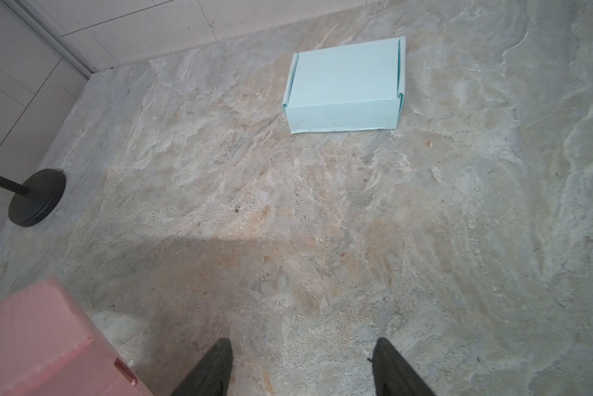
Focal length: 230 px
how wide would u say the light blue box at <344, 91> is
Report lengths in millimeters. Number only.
157

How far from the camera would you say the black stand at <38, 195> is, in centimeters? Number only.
43.7

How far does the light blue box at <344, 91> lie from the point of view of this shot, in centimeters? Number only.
29.8

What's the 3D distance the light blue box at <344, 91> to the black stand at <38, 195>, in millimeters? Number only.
582

